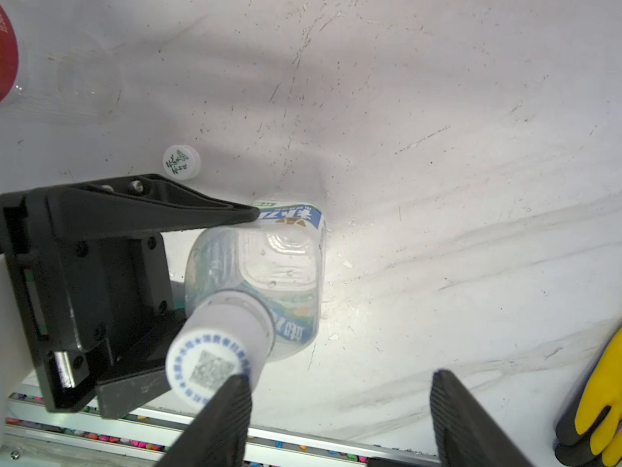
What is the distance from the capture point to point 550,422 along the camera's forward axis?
0.318 metres

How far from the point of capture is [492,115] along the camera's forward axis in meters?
0.260

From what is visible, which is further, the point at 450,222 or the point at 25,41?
the point at 450,222

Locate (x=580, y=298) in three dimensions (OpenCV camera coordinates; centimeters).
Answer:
(27.3, 6.1, 28.6)

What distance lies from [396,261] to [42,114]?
0.357m

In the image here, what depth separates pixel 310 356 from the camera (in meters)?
0.327

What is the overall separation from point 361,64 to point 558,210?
228mm

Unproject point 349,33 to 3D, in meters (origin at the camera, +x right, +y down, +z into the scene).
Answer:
(0.035, -0.165, 0.258)

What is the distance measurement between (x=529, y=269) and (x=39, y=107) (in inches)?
19.27

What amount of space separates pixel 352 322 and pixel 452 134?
197 millimetres

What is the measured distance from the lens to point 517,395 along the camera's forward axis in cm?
31.5

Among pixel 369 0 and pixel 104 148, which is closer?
pixel 369 0

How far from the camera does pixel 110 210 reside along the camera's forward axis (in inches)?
5.60

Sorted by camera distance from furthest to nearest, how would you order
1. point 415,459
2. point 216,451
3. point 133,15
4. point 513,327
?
point 415,459
point 513,327
point 133,15
point 216,451

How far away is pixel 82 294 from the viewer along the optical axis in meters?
0.152

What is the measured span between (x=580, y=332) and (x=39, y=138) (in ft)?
1.840

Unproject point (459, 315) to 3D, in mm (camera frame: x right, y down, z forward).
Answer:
(153, 77, 302)

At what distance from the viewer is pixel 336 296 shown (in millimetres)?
311

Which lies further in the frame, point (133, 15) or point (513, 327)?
point (513, 327)

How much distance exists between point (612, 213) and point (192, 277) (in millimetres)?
366

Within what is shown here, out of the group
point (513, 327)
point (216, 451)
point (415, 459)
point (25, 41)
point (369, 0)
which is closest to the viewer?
point (216, 451)

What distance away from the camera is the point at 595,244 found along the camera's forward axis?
0.274 meters

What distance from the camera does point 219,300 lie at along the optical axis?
116 mm
